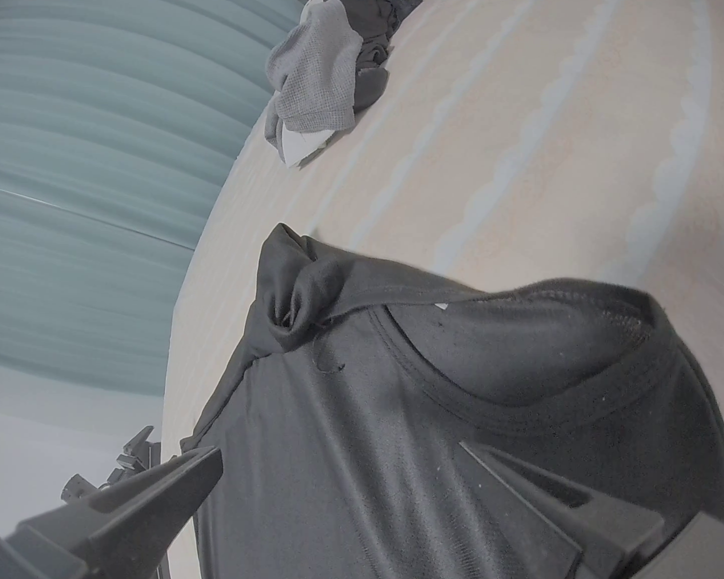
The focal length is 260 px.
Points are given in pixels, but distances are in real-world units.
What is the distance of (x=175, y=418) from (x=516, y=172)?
0.855 metres

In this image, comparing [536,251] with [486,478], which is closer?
[486,478]

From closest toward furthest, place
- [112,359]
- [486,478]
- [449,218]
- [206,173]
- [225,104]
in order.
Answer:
[486,478], [449,218], [225,104], [206,173], [112,359]

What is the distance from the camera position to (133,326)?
144.6 cm

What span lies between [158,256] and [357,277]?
5.581 ft

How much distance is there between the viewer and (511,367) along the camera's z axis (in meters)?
0.095

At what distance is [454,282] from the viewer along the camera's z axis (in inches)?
5.19

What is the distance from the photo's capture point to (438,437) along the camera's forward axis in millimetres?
106

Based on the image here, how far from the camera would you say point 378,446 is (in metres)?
0.125

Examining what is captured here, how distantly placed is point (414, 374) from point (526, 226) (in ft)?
0.298

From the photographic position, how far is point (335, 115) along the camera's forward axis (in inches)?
9.63

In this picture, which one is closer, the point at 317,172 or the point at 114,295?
the point at 317,172

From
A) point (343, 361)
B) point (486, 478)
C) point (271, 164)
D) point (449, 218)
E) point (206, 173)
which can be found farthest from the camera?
point (206, 173)

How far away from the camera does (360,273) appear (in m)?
0.165

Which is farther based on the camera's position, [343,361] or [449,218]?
[343,361]

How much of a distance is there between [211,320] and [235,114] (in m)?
1.234

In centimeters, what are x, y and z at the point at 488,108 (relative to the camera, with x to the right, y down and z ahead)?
(8.5, -12.0, 14.6)

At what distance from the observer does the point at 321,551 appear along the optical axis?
115 millimetres

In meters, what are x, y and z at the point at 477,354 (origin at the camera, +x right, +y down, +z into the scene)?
(0.052, 0.028, 0.110)

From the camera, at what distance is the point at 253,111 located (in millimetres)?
1155

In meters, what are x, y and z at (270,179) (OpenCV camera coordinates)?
(-0.158, -0.201, 0.432)

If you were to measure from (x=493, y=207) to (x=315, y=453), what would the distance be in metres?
0.181

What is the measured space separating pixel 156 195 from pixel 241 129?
58.7 centimetres
